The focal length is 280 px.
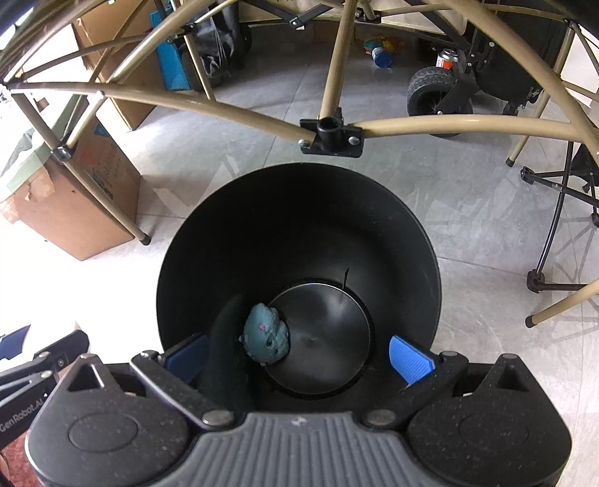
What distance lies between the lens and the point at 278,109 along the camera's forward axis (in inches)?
26.99

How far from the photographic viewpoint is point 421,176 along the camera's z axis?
1.812 feet

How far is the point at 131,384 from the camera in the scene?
2.89 inches

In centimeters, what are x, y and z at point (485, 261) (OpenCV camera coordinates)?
(36.4, -1.6, 46.5)

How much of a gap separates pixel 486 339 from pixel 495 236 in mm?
221

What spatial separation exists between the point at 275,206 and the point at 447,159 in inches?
20.48

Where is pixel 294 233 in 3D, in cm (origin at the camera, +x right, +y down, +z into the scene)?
(-0.9, -4.1, 31.4)

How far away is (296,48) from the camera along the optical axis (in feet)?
2.811

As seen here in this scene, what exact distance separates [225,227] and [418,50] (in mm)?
1057

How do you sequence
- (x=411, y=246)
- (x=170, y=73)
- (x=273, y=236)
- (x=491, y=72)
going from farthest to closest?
(x=170, y=73), (x=491, y=72), (x=273, y=236), (x=411, y=246)

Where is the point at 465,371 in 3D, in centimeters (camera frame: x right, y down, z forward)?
(5.4, 3.3, 7.5)

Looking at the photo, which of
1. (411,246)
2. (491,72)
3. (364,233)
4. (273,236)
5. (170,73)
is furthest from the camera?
(170,73)

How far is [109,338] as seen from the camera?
483mm

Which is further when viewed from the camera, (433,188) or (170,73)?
(170,73)

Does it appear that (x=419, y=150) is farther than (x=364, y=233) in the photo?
Yes

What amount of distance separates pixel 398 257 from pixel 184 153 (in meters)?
0.655

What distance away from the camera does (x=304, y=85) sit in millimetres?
727

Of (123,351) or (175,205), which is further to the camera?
(175,205)

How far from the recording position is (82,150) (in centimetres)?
38.2

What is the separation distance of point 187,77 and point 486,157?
96.8 centimetres

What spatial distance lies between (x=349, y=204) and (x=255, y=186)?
9.0cm

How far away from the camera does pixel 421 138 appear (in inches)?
23.52

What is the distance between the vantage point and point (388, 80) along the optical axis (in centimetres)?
71.2
